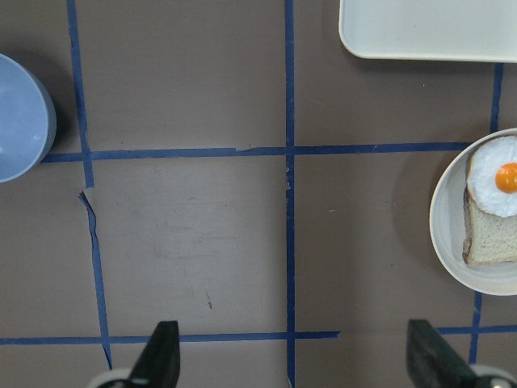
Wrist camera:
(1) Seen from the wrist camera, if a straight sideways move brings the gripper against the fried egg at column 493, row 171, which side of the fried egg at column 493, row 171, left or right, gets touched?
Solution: left
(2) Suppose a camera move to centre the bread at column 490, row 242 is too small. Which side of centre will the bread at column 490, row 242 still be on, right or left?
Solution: right
